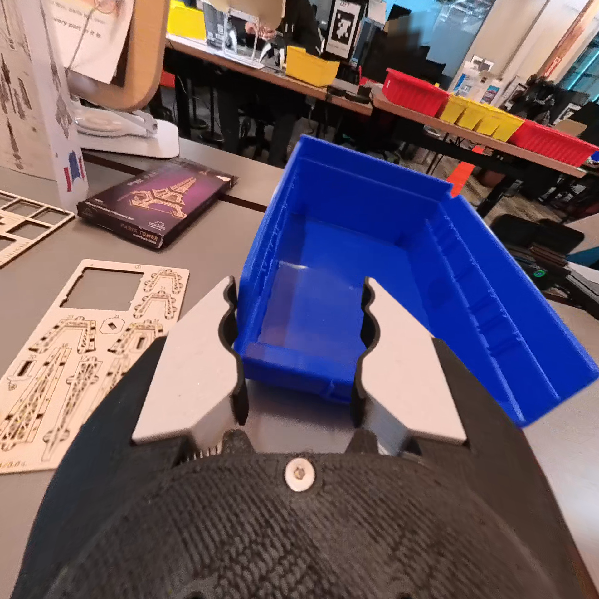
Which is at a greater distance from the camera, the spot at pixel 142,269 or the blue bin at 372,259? The blue bin at 372,259
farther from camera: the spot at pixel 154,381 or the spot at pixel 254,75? The spot at pixel 254,75
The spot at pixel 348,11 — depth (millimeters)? 1731 mm
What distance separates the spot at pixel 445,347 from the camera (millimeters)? 85 mm
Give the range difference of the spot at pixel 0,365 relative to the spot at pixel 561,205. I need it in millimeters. -3687 mm
